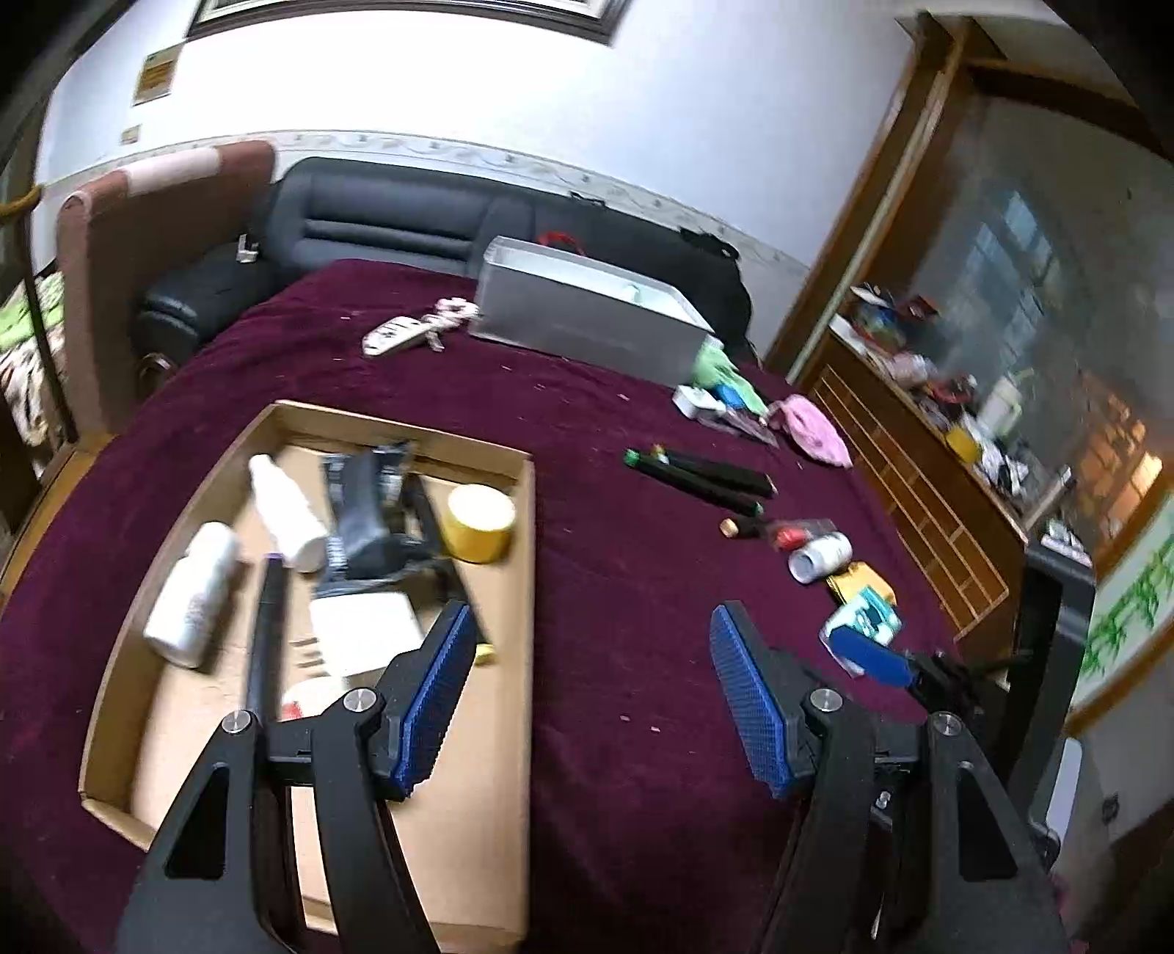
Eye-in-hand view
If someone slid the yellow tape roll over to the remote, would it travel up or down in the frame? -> Up
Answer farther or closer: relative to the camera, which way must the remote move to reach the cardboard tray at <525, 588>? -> Closer
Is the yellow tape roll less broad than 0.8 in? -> No
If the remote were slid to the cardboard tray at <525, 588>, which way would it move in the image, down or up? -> Down
